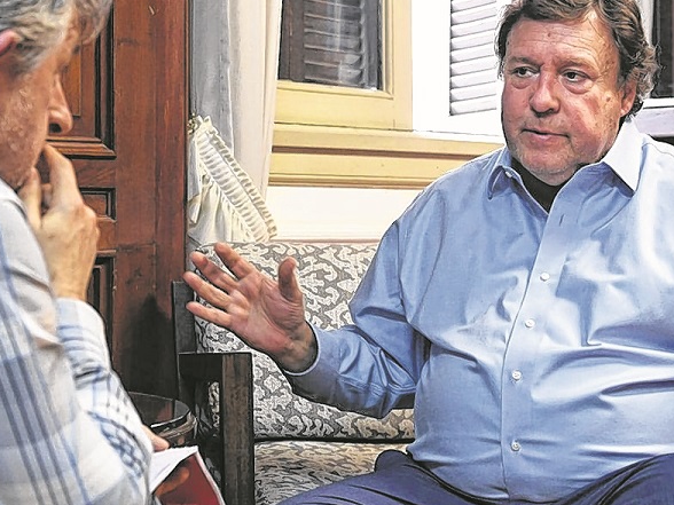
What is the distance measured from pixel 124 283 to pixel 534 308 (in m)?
0.77

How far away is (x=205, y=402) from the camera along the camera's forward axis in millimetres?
2145

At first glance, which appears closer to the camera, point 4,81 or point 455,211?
point 4,81

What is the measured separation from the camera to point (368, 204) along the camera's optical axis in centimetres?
309

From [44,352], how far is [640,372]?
1.06 meters

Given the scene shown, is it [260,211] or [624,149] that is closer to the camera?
[624,149]

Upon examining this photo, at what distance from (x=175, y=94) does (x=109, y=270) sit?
1.19 ft

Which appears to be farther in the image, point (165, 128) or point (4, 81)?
point (165, 128)

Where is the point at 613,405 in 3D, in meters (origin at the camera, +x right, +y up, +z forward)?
(0.38, -0.21, 1.77)

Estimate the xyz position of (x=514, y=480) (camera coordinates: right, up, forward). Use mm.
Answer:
(248, -321, 1775)

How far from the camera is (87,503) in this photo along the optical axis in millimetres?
966

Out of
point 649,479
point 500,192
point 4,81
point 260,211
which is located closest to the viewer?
point 4,81

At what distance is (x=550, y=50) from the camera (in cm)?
194

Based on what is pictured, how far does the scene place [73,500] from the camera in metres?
0.96

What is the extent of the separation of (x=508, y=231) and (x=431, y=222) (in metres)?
0.14

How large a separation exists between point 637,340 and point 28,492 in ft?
3.59

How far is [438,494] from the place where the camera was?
5.95 ft

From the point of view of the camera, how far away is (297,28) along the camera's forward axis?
123 inches

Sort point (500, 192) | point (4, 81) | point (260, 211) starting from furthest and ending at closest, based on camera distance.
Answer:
point (260, 211), point (500, 192), point (4, 81)

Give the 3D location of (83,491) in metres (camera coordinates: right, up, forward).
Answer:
(-0.20, -0.19, 0.96)

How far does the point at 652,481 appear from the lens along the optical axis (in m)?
1.65

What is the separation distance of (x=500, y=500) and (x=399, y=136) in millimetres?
1508

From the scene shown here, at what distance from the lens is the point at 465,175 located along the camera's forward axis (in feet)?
6.81
